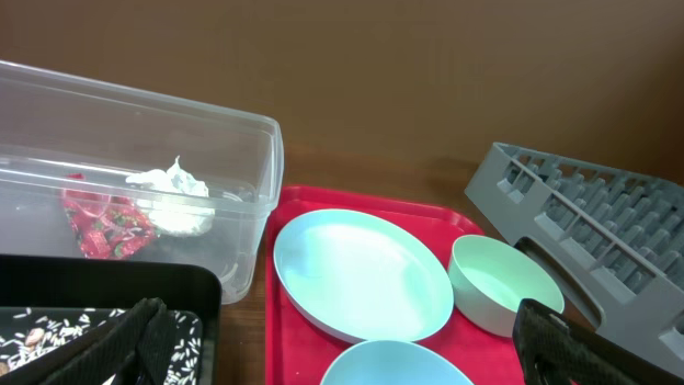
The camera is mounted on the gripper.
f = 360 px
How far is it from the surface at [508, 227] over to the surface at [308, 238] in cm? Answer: Roughly 31.9 centimetres in a straight line.
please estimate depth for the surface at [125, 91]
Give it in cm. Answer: About 35.7 centimetres.
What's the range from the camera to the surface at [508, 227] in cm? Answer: 53.3 centimetres, roughly.
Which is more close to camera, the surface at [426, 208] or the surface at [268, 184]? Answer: Should be the surface at [268, 184].
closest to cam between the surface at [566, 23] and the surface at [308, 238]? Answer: Going with the surface at [308, 238].
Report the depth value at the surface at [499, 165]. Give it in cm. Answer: 57.3 centimetres from the camera.
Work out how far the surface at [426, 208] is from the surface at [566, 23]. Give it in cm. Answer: I get 41.0 centimetres.
